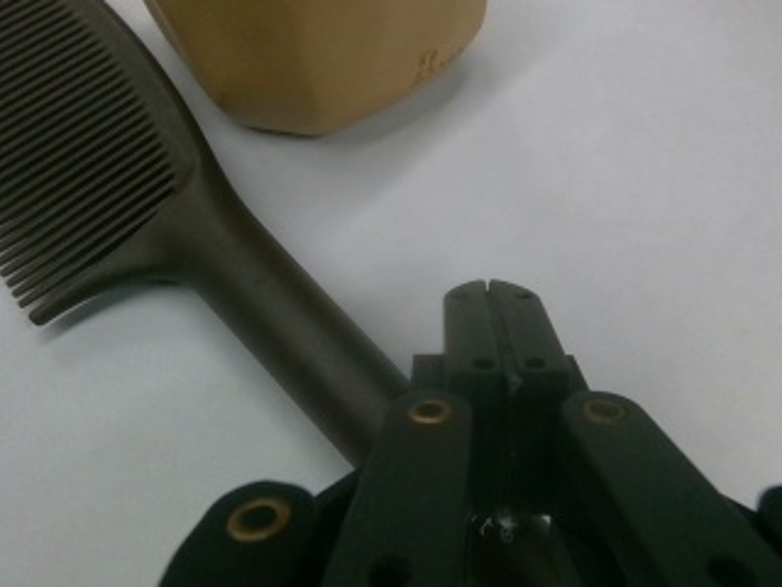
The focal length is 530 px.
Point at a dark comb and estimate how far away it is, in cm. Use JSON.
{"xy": [67, 155], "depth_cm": 11.0}
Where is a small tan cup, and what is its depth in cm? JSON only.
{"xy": [304, 64], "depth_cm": 10.7}
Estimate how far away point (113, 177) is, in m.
0.109
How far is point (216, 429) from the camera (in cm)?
10.5
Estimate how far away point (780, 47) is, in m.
0.191
